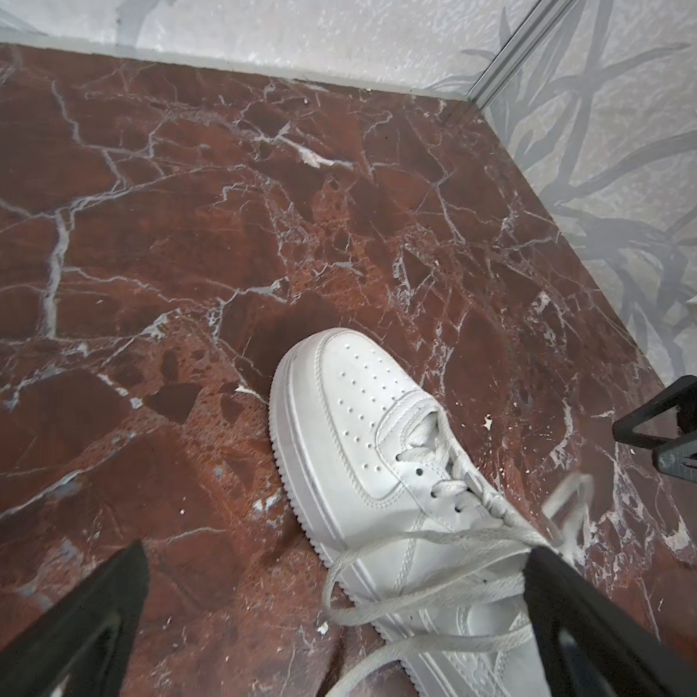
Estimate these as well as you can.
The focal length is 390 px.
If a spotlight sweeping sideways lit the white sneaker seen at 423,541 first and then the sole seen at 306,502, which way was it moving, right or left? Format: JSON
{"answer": "left"}

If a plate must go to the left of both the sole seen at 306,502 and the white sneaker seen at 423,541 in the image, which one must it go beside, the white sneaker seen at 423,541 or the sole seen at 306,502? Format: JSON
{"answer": "the sole"}

